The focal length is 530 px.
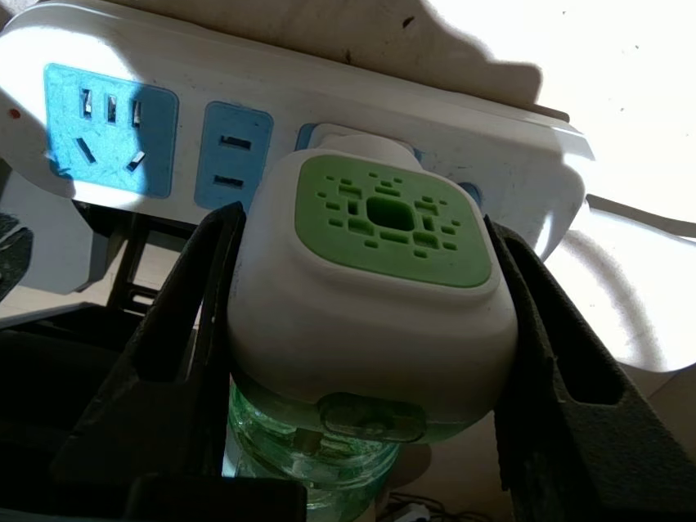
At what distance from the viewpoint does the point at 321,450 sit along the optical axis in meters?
0.103

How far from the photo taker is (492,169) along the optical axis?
0.153m

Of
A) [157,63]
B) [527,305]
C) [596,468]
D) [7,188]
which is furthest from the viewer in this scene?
[7,188]

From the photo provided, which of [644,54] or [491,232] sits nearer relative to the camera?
[491,232]

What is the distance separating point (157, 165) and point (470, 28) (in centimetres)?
9.9

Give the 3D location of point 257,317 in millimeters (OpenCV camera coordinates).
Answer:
(-14, 9, 83)

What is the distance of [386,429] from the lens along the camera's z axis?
0.288 feet

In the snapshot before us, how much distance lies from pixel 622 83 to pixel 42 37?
16.7 centimetres

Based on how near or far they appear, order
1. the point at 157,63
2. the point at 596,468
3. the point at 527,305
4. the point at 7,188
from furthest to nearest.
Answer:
the point at 7,188 → the point at 157,63 → the point at 527,305 → the point at 596,468

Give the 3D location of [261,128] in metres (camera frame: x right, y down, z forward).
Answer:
(-0.024, -0.036, 0.142)

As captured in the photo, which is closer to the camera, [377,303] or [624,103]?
[377,303]

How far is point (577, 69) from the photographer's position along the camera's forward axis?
159mm

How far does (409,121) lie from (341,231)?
66mm

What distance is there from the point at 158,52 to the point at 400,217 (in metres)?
0.085

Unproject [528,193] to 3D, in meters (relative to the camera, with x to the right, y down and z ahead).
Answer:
(0.053, -0.020, 0.158)

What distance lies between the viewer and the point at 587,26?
0.151 m

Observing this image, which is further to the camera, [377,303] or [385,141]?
[385,141]

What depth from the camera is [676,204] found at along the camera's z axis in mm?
192

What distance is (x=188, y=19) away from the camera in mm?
149

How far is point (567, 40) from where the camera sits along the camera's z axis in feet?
0.503

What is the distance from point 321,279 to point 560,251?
15.2 centimetres

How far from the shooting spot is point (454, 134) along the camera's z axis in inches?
5.78
